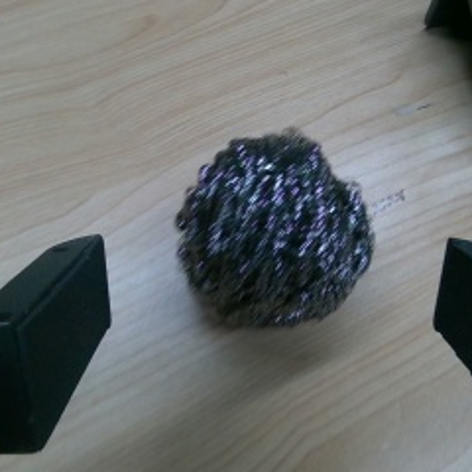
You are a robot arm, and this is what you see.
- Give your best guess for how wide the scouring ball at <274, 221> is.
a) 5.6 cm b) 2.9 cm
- a
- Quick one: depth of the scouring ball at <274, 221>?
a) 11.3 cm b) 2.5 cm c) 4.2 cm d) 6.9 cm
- a
